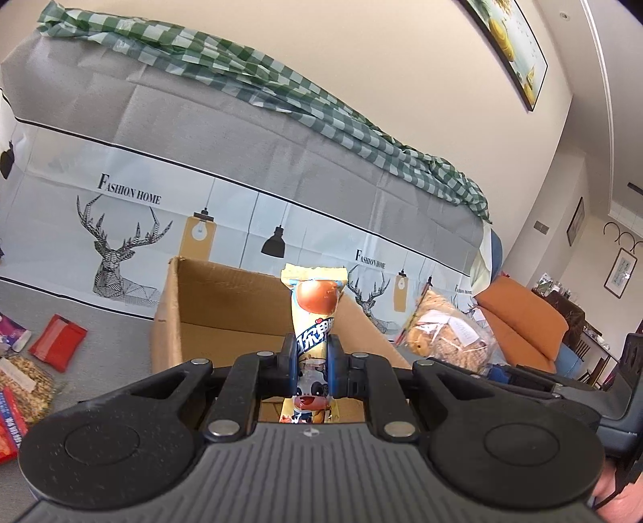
(1) Which has the larger depth value, point column 294, row 94 or point column 440, row 146?
A: point column 440, row 146
B: point column 294, row 94
Solution: A
(2) Depth-wise, which is further back, point column 458, row 208 or point column 181, row 180?
A: point column 181, row 180
B: point column 458, row 208
Solution: B
(3) Looking at this photo, is point column 352, row 154 or point column 172, row 248 farther from where the picture was taken?
A: point column 352, row 154
B: point column 172, row 248
Solution: A
